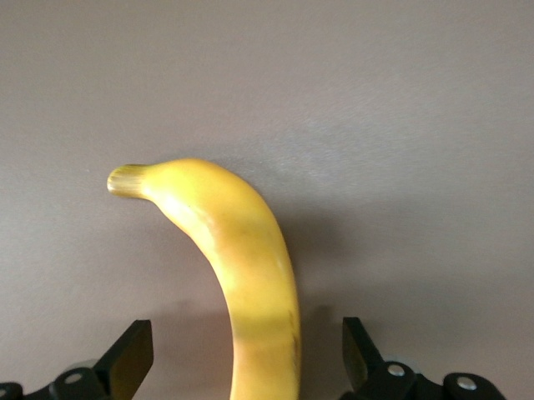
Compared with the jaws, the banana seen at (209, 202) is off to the left.
